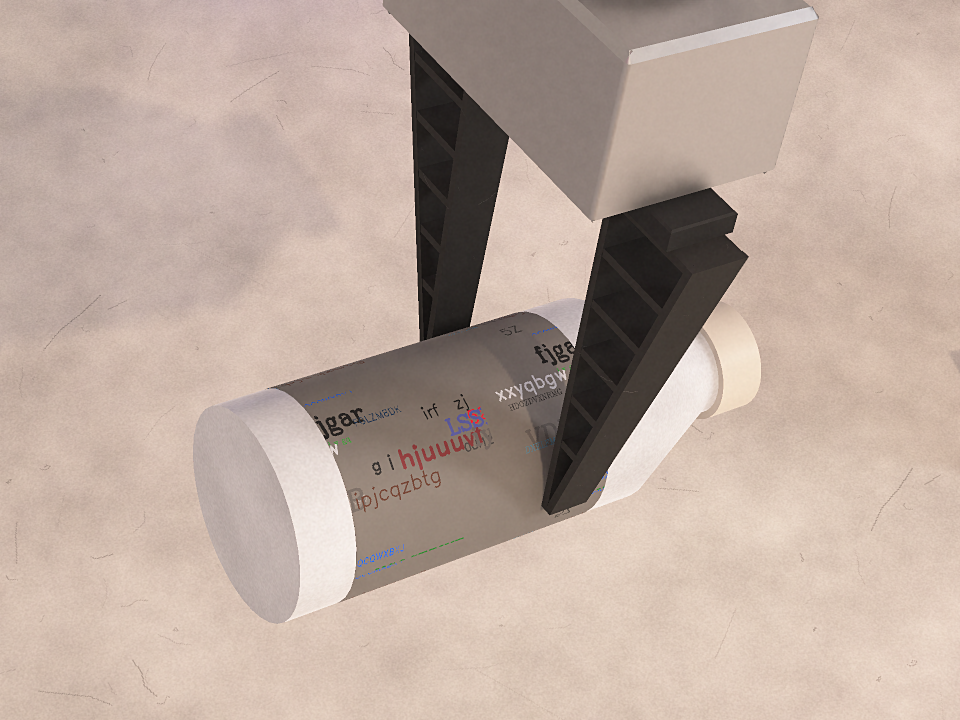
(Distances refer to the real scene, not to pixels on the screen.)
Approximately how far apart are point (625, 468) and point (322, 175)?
0.961 feet

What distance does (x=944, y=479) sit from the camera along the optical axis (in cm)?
71.5

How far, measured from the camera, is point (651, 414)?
1.752ft

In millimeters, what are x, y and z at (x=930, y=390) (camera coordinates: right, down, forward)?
(157, 11, 739)

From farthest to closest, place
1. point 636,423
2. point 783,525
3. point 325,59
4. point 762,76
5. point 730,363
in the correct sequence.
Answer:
point 325,59
point 783,525
point 730,363
point 636,423
point 762,76

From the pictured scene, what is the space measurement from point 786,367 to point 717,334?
18.7 cm

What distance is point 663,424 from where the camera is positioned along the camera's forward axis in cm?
53.9

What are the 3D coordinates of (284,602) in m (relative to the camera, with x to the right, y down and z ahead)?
(-0.046, 0.057, 0.501)

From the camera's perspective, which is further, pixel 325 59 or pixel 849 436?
pixel 325 59

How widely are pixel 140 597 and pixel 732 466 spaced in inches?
7.95

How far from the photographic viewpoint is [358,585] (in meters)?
0.504

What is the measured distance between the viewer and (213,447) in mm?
513

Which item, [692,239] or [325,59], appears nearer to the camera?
[692,239]

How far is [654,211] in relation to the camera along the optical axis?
445 mm

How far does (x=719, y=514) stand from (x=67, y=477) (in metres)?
0.217

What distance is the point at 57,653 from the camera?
66.2cm

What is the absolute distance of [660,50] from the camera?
1.360 feet

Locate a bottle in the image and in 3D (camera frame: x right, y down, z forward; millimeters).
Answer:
[425, 454], at (-13, 22, 502)
